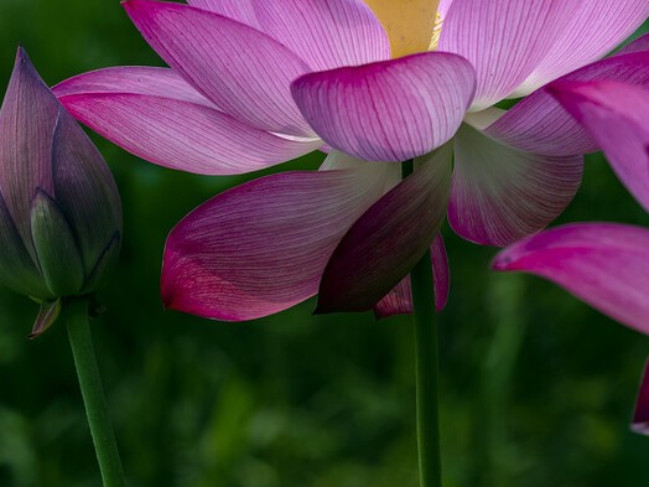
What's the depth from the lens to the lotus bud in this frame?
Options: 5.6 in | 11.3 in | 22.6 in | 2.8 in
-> 22.6 in
